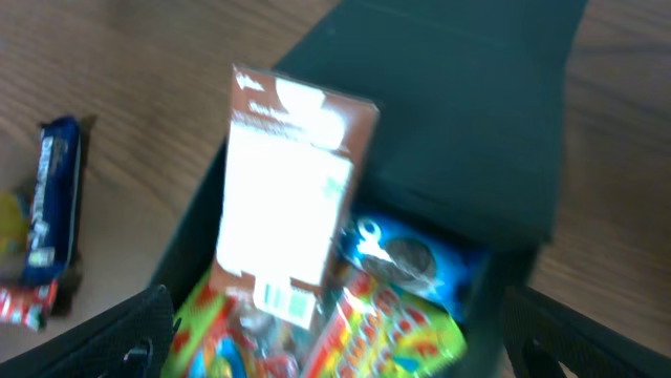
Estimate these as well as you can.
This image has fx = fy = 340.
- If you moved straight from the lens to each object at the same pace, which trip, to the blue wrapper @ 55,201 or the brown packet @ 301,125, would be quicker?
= the brown packet
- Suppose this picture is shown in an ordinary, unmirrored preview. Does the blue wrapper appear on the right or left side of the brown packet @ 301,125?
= left
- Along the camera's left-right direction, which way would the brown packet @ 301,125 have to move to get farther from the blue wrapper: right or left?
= right
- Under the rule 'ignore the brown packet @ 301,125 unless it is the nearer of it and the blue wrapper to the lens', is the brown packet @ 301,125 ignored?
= no
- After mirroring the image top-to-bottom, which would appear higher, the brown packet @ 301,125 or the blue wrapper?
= the blue wrapper
